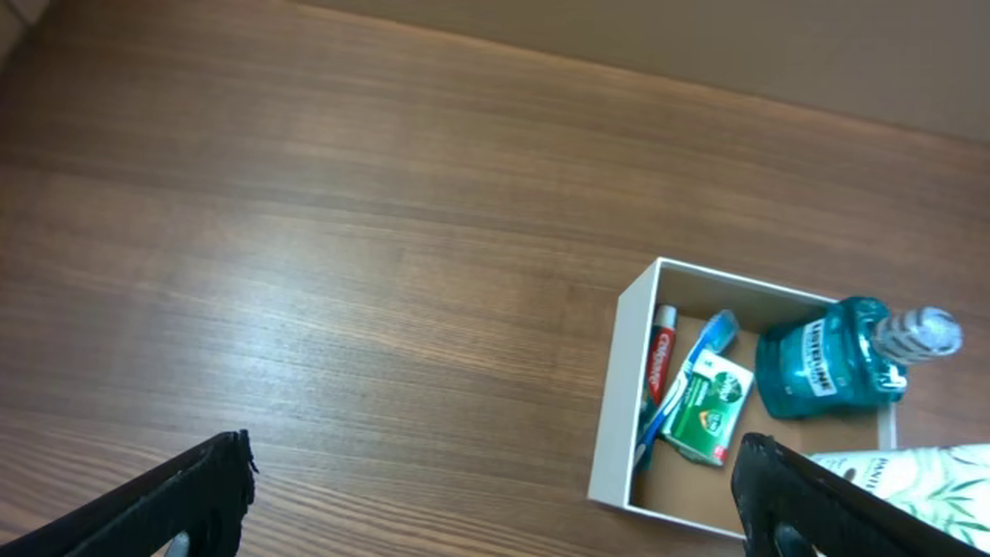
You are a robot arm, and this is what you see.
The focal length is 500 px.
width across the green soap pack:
4.7 centimetres
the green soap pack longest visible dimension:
9.2 centimetres
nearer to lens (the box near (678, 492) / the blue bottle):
the blue bottle
